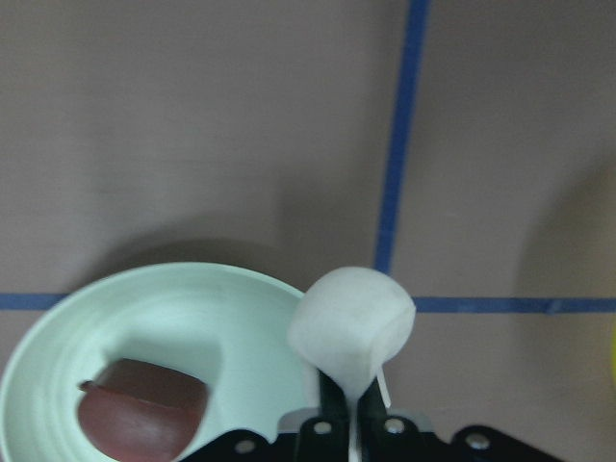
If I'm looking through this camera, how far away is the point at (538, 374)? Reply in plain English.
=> It's about 277 millimetres away.
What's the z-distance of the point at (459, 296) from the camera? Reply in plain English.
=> It's roughly 258 millimetres from the lens.
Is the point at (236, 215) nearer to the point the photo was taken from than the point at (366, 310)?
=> No.
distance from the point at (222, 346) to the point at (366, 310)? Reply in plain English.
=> 125 millimetres
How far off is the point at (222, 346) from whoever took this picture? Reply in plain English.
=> The point at (222, 346) sits about 250 millimetres away.
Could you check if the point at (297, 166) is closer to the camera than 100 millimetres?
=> No.
